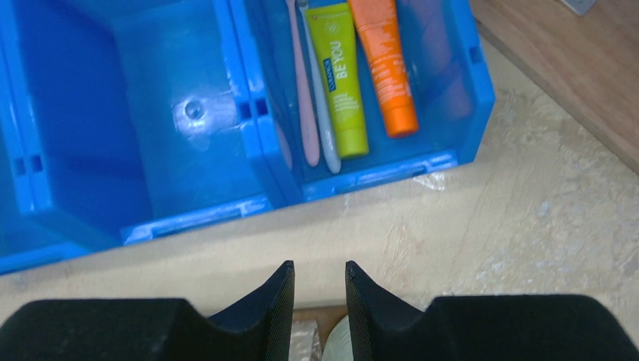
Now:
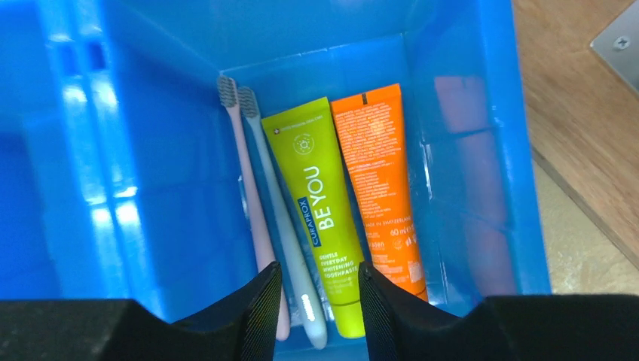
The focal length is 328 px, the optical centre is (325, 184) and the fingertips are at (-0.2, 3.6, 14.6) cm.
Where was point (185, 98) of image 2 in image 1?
out of view
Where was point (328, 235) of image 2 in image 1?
[342, 82]
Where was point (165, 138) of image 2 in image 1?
out of view
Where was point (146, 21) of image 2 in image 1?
out of view
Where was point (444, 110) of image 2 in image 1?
out of view
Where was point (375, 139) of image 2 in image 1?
[378, 10]
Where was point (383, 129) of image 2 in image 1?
[383, 5]
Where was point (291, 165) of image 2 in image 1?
[321, 38]
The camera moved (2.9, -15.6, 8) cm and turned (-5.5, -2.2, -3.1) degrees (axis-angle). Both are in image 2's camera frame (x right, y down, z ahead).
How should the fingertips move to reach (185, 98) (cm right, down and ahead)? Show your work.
Same point in image 1: out of view, so can't triangulate
Estimated depth ≈ 17.0 cm
Right of the camera = (x - centre x) × depth / focal length = (185 - 325) × 17.0 / 328 = -7.3 cm
Down from the camera = (y - centre y) × depth / focal length = (98 - 184) × 17.0 / 328 = -4.5 cm
From the fingertips = (right, down, depth) - fingertips = (-7.3, -4.5, 17.0) - (-0.2, 3.6, 14.6) = (-7.1, -8.1, 2.4) cm
Would the fingertips close on that exact spot? no
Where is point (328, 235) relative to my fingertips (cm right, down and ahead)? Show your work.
Same point in image 1: (342, 82)
Lens distortion: small
Without the rotation = (342, 82) rotated by (5.5, 2.2, 3.1) degrees = (362, 47)
Shift in y = 47 - 235 = -188 px
Pixels from centre = 47 - 184 = -137 px
Depth = (focal length × move down - pixels from centre × move ahead) / shift = (328 × (-15.6) - (-137) × 8) / (-188) = (-5116.8 - (-1096)) / (-188) = -4020.8 / (-188) = 21.4 cm
Right of the camera = (x - centre x) × depth / focal length = (328 - 325) × 21.4 / 328 = 0.2 cm
Down from the camera = (y - centre y) × depth / focal length = (235 - 184) × 21.4 / 328 = 3.3 cm
From the fingertips = (right, down, depth) - fingertips = (0.2, 3.3, 21.4) - (-0.2, 3.6, 14.6) = (0.4, -0.3, 6.8) cm
Would the fingertips close on that exact spot? no
